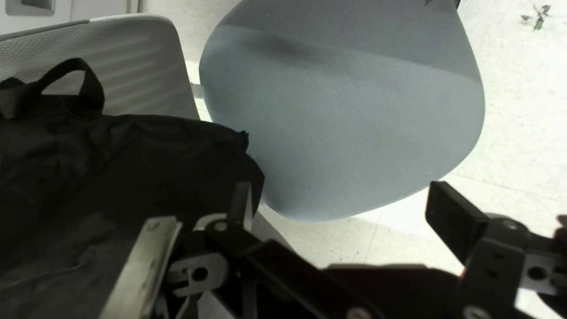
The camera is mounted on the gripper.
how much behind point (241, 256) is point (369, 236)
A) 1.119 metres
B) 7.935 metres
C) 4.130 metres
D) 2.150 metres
A
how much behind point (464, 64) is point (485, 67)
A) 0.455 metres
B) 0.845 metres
A
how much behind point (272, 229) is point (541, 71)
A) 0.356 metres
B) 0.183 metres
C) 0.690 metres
A
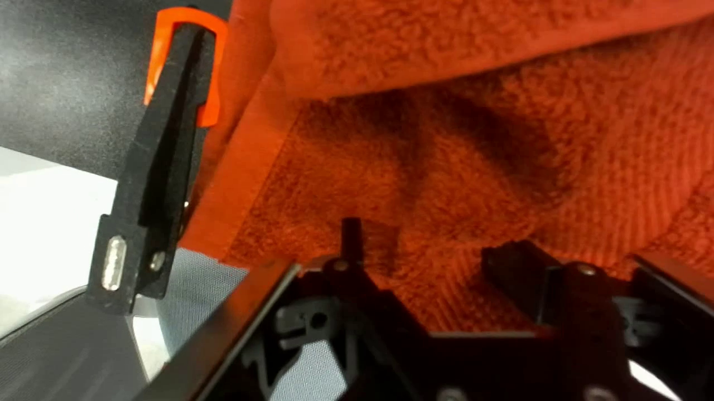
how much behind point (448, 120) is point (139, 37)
0.024 metres
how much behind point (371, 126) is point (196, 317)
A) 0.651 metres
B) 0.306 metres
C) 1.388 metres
B
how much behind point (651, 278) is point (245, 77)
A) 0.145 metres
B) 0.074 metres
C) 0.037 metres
C
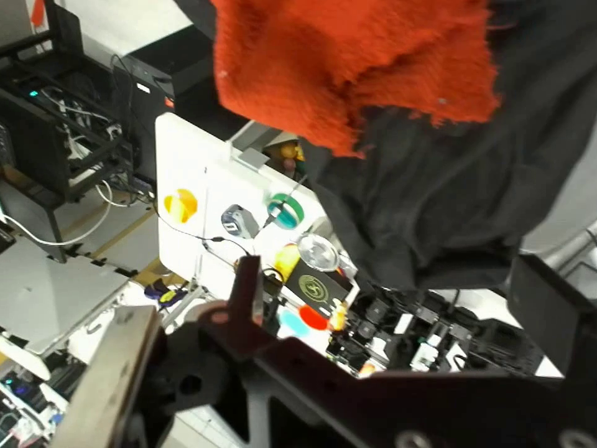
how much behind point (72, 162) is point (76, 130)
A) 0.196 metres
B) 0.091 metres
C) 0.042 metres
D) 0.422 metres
D
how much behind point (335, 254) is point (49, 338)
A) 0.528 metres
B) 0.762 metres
B
